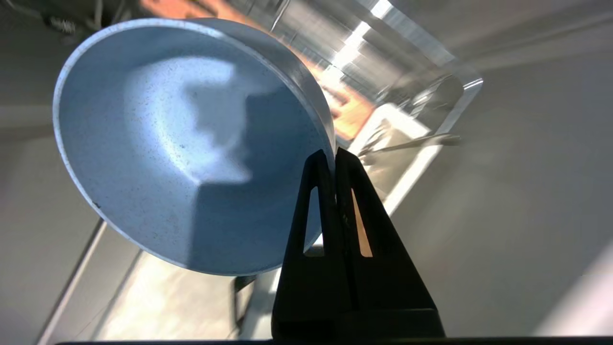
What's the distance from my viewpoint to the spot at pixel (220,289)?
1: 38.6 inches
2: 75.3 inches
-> 1
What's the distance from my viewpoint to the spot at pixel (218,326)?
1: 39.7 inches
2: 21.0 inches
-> 1
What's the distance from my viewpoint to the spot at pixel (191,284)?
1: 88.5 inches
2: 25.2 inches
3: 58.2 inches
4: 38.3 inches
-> 4
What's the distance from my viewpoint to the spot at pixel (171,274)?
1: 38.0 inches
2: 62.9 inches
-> 1
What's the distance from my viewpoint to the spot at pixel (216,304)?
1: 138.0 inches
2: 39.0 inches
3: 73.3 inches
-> 2
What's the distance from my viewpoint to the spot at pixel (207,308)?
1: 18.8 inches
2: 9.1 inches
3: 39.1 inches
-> 3
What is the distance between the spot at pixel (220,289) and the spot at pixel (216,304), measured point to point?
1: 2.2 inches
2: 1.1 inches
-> 1
